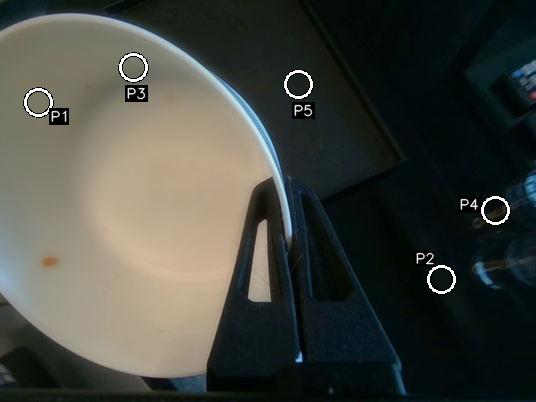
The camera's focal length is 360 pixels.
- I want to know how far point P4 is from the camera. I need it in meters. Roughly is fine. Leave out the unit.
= 0.40
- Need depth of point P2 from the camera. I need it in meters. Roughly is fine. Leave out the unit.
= 0.38
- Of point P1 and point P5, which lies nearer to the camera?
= point P1
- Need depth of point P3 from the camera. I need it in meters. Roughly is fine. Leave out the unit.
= 0.15
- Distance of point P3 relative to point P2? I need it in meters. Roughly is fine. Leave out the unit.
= 0.36
